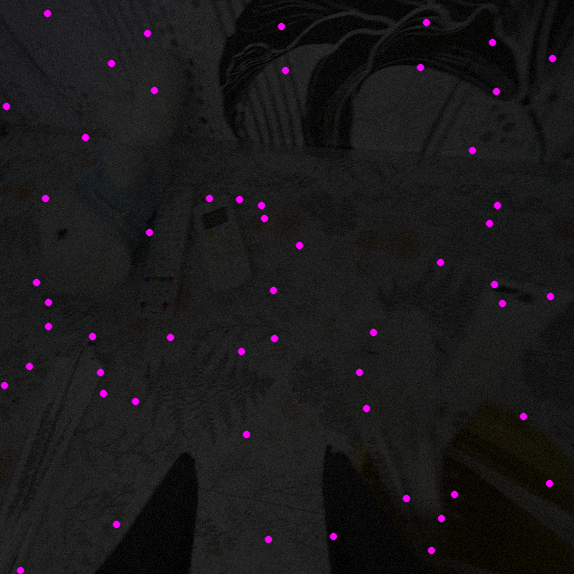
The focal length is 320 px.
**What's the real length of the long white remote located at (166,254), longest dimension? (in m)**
approximately 0.179 metres

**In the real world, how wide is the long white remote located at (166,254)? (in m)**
approximately 0.049 metres

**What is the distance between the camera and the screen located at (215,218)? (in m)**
approximately 0.432 metres

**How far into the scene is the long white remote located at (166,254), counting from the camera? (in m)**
approximately 0.419 metres

